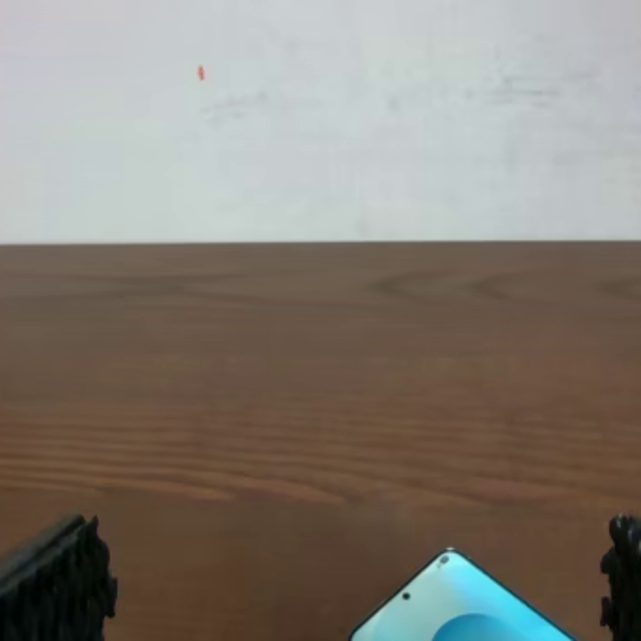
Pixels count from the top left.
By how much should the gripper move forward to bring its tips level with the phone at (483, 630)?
Roughly 9.9 cm.
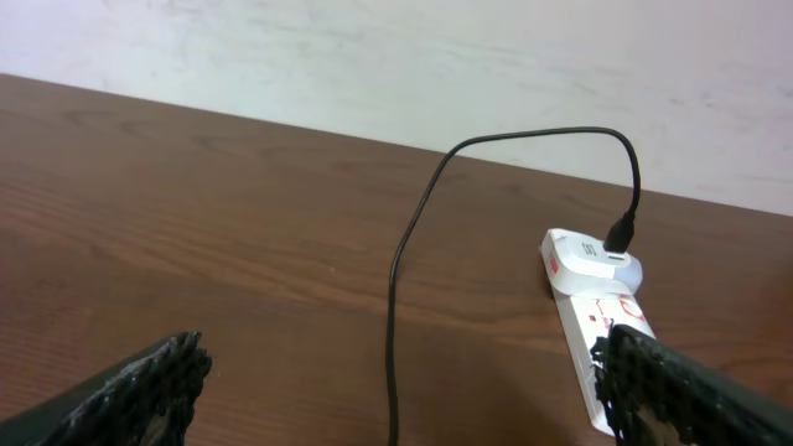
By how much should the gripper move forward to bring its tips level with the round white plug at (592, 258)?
Roughly 20.4 cm.
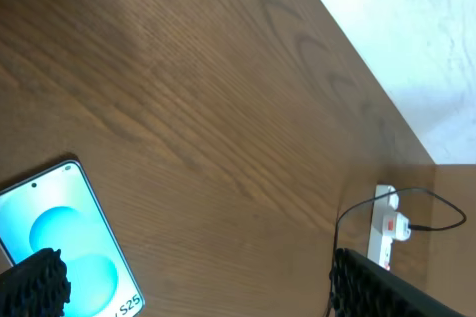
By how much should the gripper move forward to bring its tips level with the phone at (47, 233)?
Roughly 11.1 cm.
